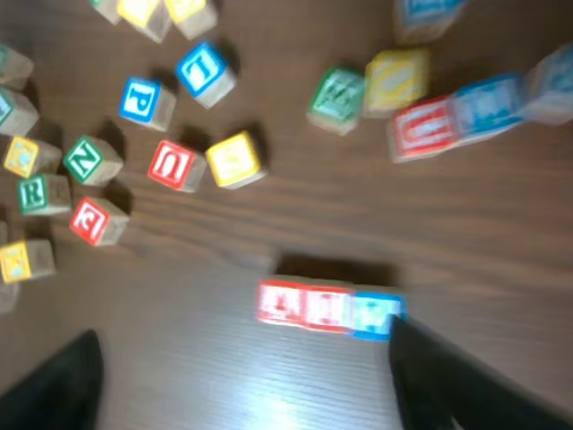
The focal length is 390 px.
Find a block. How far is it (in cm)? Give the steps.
Location: (179, 165)
Edge pixels: (154, 155), (201, 179)
Apparent span = √((201 - 154)² + (179 - 155)²) = 53 px
Real span ≈ 4.1 cm
Distance = focal length × real span / apparent span = 390 × 4.1 / 53 = 30.2 cm
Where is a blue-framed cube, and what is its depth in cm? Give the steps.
Location: (375, 308)
Edge pixels: (378, 293), (378, 341)
Apparent span = 341 - 293 = 48 px
Real span ≈ 3.1 cm
Distance = focal length × real span / apparent span = 390 × 3.1 / 48 = 25.2 cm
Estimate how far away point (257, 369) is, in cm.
30.3
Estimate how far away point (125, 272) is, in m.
0.338
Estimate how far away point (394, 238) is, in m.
0.277
